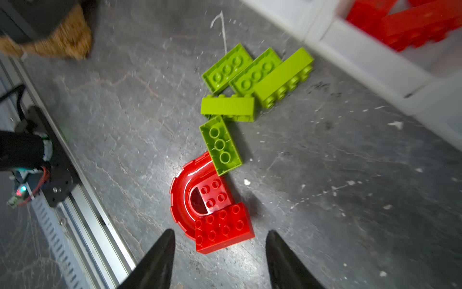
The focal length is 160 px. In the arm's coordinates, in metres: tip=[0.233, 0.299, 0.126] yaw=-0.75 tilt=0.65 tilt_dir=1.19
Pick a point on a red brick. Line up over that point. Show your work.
Red brick: pixel (225, 226)
Where the gripper would land: (242, 203)
Gap right in the image ~ -0.016 m
Gap up in the image ~ -0.021 m
Image right, in the arm's axes = (cos(yaw), sin(yaw)) = (cos(-0.75), sin(-0.75)) = (0.732, -0.682)
Image up, in the arm's axes = (-sin(yaw), cos(yaw)) = (0.682, 0.732)
Move = gap right * image right + gap up * image up = -0.016 * (0.732, -0.682) + (-0.021) * (0.682, 0.732) = (-0.026, -0.004) m
Goal = tip + move = (0.233, 0.299) + (-0.026, -0.004) = (0.207, 0.295) m
Distance to move = sqrt((-0.026)**2 + (-0.004)**2) = 0.026 m
Already lined up (within 0.02 m)? 0.026 >= 0.02, so no
